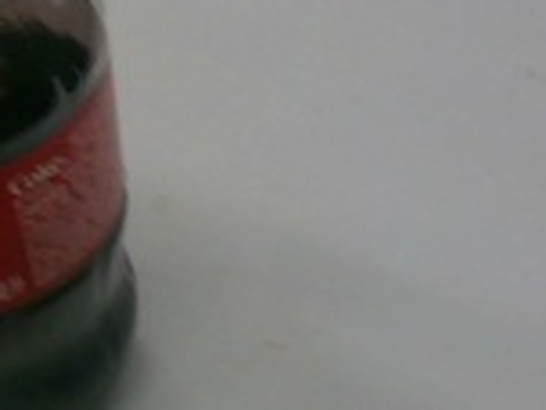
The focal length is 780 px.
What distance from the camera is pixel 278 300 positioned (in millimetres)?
215

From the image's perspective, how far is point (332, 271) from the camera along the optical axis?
0.734ft

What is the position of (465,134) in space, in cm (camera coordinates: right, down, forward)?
(6.0, -2.2, 26.4)

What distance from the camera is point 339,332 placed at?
8.28 inches

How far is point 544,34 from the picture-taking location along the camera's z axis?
0.302m

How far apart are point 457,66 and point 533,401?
0.129m

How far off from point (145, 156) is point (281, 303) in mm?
70

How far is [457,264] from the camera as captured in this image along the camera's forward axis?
22.9 centimetres

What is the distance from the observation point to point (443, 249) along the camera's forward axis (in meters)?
0.232

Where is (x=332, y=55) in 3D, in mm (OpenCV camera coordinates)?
(20, -53, 289)

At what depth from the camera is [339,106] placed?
10.64 inches

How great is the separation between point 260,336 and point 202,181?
0.192 feet

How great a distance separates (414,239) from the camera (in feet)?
0.767

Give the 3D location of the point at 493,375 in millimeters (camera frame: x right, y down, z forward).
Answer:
(54, 43, 205)

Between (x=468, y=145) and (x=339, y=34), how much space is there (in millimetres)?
68

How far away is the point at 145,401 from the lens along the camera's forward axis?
192 millimetres
